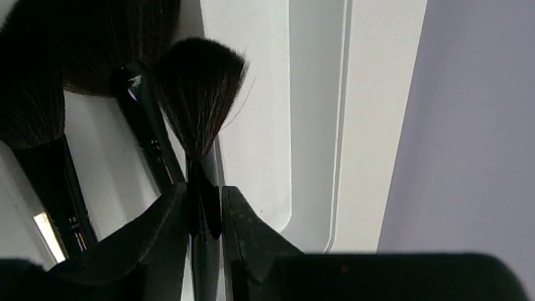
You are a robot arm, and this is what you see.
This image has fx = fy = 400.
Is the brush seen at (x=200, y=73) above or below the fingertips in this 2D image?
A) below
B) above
B
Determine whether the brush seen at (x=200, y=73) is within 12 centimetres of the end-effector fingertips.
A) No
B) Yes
B
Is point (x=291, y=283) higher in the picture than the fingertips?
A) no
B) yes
A
